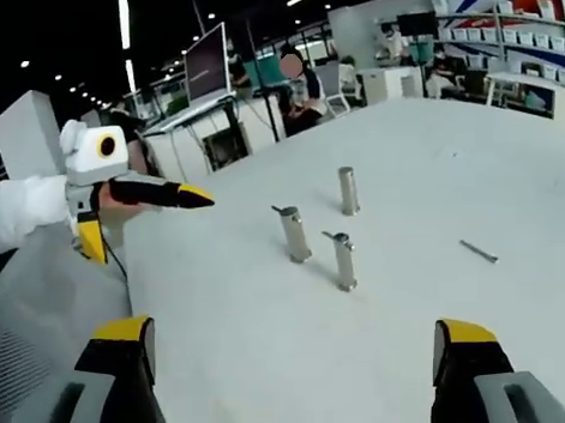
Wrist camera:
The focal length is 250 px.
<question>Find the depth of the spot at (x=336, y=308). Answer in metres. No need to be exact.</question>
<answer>0.22</answer>
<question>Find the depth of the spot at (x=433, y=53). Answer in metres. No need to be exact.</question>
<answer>3.02</answer>
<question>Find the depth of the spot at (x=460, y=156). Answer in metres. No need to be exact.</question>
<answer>0.40</answer>
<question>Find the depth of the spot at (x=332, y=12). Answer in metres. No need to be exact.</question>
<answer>4.62</answer>
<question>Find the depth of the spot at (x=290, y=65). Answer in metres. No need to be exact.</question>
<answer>1.79</answer>
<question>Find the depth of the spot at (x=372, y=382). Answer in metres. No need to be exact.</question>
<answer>0.15</answer>
